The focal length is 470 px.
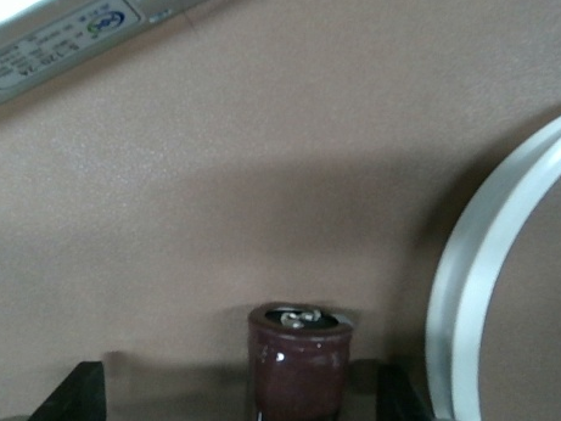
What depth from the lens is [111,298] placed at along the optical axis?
15.1 centimetres

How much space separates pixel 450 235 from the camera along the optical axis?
0.15 meters

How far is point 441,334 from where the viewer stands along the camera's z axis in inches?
5.32

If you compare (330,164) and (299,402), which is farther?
(330,164)

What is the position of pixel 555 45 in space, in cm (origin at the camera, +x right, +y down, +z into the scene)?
(8.4, -5.0, 14.4)

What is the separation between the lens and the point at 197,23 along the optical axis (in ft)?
0.48

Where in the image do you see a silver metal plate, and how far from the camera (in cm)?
(35, 0), 10.9 cm

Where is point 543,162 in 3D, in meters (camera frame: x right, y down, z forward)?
(0.068, -0.012, 0.122)

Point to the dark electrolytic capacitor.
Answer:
(297,383)

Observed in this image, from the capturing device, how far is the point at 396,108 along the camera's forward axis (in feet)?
0.48

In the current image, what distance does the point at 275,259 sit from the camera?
0.15 metres

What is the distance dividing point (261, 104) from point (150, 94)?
0.04 m

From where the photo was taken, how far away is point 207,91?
0.482ft

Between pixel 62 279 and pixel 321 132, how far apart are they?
9.6cm

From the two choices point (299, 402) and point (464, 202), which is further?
point (464, 202)

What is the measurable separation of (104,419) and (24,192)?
0.253 ft

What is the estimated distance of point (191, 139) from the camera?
14.8 centimetres
